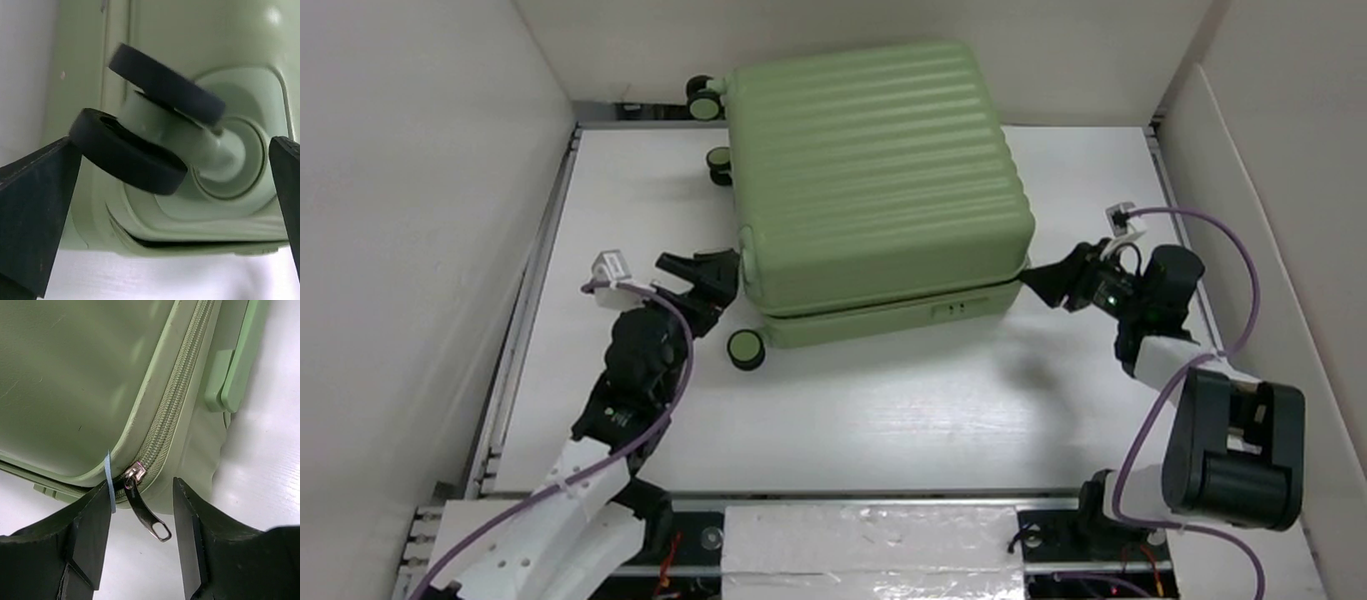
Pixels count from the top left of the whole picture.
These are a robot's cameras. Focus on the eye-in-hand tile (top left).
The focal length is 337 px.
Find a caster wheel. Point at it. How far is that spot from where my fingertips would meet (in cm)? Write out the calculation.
Where the fingertips would meet: pixel (173, 142), depth: about 14.9 cm
Caster wheel: pixel (134, 151), depth: about 12.0 cm
Forward = object depth - fingertip depth = 12.0 - 14.9 = -2.9 cm
Right of the fingertips: about -1.3 cm
Down from the fingertips: about 0.0 cm
Distance = sqrt(forward^2 + right^2 + down^2) = sqrt((-2.9)^2 + (-1.3)^2 + 0.0^2) = 3.2 cm
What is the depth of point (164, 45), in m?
0.215
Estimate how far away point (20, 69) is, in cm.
31.3
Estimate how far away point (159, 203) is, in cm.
18.6
